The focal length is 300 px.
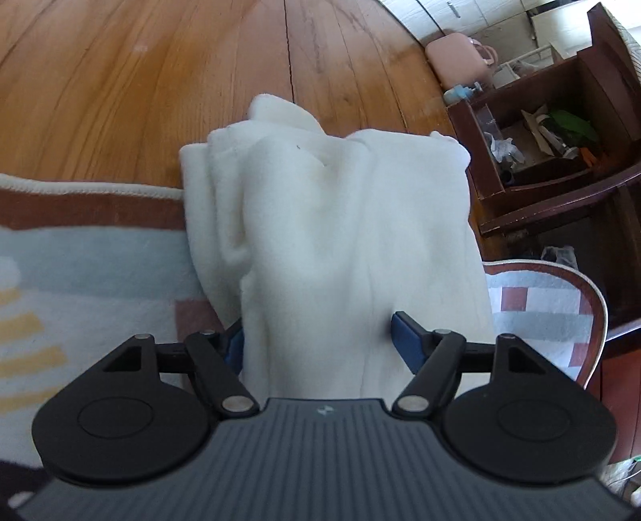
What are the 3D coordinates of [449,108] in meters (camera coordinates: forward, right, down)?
(0.871, 0.436, -0.493)

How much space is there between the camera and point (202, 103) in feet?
0.629

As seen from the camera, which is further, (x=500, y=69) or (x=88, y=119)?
(x=500, y=69)

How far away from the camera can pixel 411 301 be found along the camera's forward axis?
0.165 meters

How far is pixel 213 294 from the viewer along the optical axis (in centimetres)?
15.0

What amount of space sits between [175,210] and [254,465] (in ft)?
0.491

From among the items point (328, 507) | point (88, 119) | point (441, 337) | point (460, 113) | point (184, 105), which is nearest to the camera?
point (328, 507)

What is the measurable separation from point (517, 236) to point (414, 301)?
106.0 cm

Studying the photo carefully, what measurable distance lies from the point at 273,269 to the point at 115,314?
3.50 inches

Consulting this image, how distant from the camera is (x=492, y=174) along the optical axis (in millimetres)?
767

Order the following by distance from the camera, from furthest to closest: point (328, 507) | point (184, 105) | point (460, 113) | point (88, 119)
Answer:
point (460, 113)
point (184, 105)
point (88, 119)
point (328, 507)

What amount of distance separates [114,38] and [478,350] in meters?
0.291

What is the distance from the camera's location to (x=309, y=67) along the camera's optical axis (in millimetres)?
304

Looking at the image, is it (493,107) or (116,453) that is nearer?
(116,453)

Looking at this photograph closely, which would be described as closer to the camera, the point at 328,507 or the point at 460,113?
the point at 328,507

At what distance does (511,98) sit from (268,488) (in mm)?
1191

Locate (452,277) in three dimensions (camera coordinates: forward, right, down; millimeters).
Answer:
(184, 86, 16)

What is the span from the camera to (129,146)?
147 mm

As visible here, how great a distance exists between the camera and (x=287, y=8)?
316 mm

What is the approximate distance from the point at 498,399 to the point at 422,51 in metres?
1.332

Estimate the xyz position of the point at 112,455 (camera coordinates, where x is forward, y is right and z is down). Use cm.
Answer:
(3.9, -4.3, 4.1)

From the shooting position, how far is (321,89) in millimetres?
308

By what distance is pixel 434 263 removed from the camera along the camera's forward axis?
18.5 centimetres
